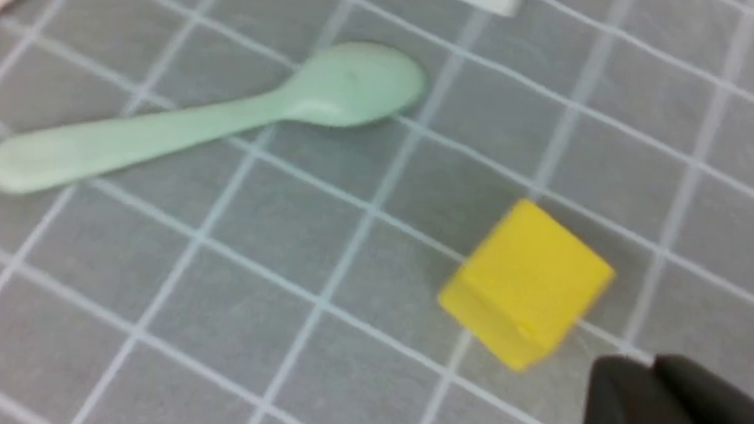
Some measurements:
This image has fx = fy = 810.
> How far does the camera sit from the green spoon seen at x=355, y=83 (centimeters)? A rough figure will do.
29 cm
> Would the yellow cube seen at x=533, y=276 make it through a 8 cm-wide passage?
yes
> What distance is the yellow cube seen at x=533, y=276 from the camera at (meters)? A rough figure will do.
0.25 m
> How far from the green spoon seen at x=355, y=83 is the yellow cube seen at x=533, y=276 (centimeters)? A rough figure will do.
10 cm
